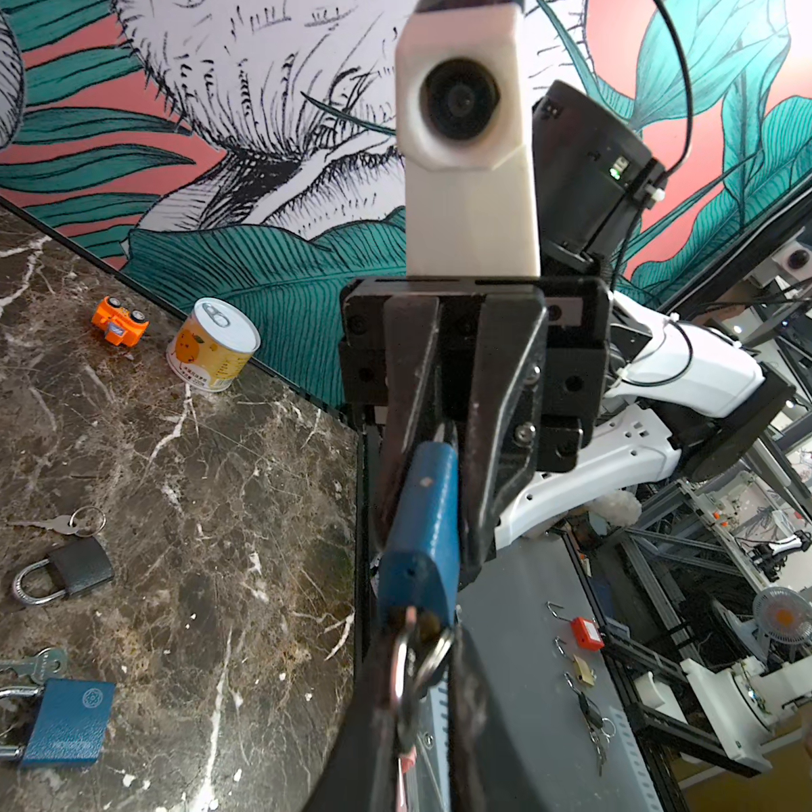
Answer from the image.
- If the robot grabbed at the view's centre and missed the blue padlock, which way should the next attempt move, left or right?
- Left
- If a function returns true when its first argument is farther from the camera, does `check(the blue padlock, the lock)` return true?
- Yes
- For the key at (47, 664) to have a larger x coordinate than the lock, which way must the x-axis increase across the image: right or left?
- Left
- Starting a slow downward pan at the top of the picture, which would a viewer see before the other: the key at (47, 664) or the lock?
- The lock
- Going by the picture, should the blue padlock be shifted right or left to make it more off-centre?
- Left
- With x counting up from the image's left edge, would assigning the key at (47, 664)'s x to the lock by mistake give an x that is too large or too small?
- Too small
